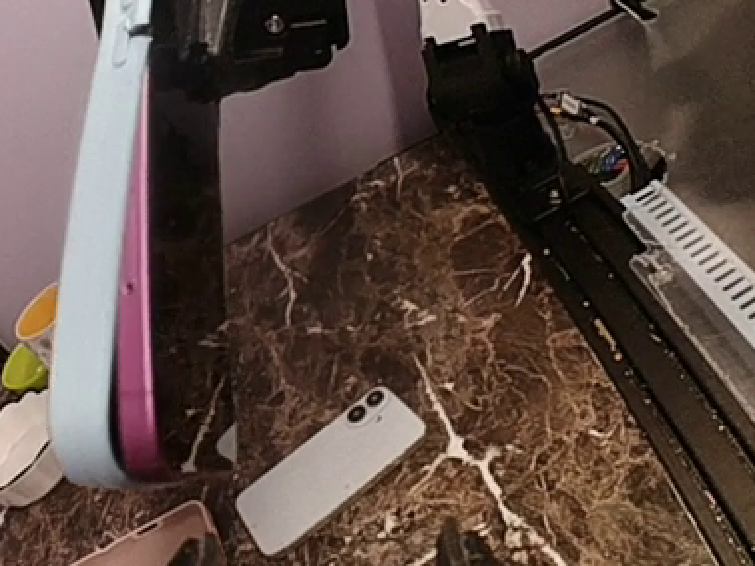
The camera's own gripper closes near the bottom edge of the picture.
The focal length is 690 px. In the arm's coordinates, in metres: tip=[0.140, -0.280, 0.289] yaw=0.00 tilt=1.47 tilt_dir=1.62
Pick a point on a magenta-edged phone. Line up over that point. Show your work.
Magenta-edged phone: pixel (138, 319)
Where the gripper would land: below the picture
Gap right in the picture ≈ -0.021 m
Gap up in the picture ≈ 0.036 m
Picture right, in the arm's axes = (cos(yaw), sin(yaw)) = (cos(0.00), sin(0.00)) = (1.000, 0.000)
Picture up, in the arm's axes = (-sin(yaw), cos(yaw)) = (0.000, 1.000)
Move = gap right * picture right + gap up * picture up = -0.021 * (1.000, 0.000) + 0.036 * (0.000, 1.000) = (-0.021, 0.036) m
Target = tip + move = (0.140, -0.280) + (-0.021, 0.036) = (0.119, -0.244) m
Distance to move = sqrt((-0.021)^2 + 0.036^2) = 0.042 m
Lined up already (within 0.02 m)? 0.042 >= 0.02, so no
